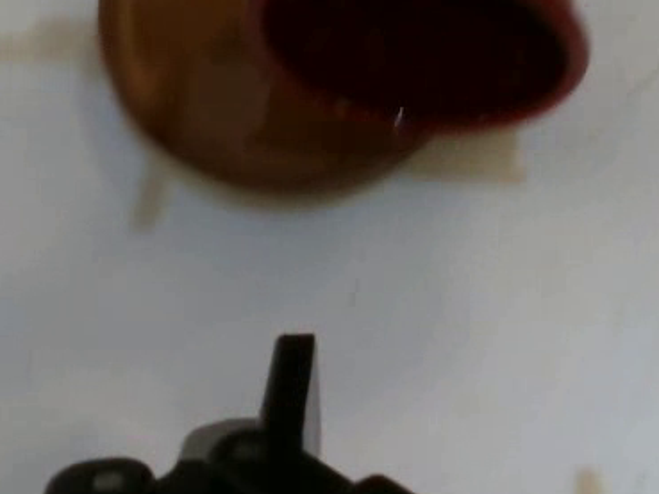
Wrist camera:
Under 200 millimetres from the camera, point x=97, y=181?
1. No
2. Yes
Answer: 1
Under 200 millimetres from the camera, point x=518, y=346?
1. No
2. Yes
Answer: 1
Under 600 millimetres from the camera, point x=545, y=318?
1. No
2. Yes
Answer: 2
